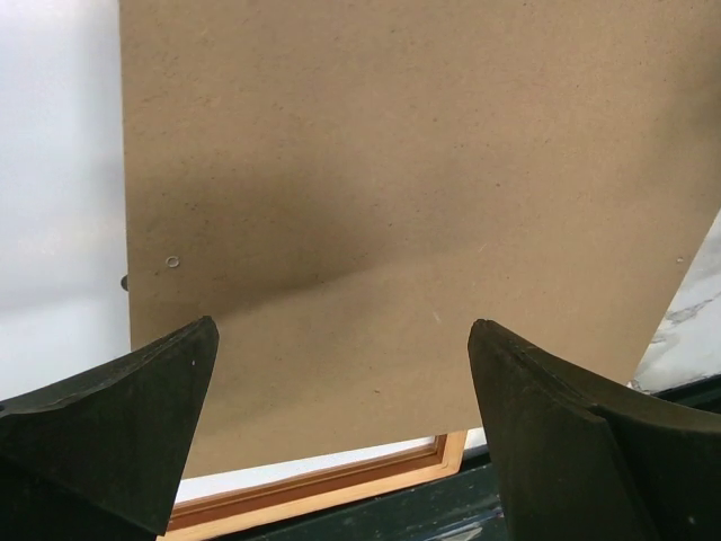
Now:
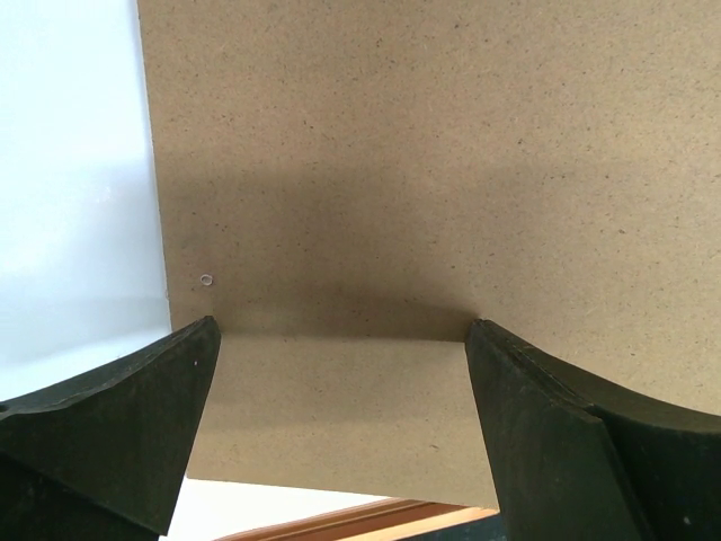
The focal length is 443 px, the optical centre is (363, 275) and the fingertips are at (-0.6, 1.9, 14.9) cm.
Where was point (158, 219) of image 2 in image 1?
[123, 203]
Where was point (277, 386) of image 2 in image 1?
[239, 362]
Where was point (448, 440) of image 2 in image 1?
[388, 382]
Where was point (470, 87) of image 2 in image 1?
[402, 78]
